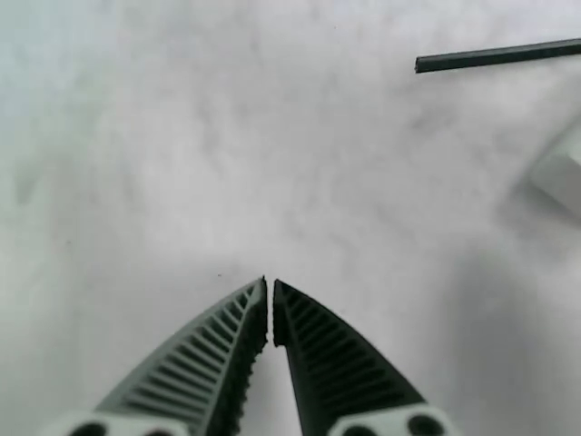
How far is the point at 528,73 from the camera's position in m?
0.145

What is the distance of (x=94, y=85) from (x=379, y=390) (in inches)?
6.21

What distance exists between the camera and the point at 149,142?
0.161m

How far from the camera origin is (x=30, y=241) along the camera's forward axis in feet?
0.529

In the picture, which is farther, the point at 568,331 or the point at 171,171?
the point at 171,171

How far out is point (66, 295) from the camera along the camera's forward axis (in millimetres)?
155

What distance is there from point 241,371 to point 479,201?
0.097 meters

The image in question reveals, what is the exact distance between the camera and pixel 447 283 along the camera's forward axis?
0.137m

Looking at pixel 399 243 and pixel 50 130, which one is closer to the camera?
pixel 399 243

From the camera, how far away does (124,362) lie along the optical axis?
148 mm

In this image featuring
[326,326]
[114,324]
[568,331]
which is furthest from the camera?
[114,324]

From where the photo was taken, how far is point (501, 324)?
5.23 inches

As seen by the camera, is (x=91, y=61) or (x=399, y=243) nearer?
(x=399, y=243)

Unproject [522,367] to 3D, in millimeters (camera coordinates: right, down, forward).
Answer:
(73, 47, 130)

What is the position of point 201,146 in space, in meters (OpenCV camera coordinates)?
(-0.034, -0.028, 0.158)

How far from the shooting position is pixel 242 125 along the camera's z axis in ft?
0.515

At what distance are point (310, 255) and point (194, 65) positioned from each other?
8.9 centimetres

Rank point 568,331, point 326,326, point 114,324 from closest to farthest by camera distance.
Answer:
point 326,326, point 568,331, point 114,324

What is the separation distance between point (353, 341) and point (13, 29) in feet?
0.640

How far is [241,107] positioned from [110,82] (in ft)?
0.187

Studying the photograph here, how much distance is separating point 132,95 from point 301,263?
96mm

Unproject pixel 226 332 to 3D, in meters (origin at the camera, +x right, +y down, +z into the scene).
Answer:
(-0.016, 0.028, 0.101)

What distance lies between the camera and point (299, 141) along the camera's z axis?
15.3 centimetres
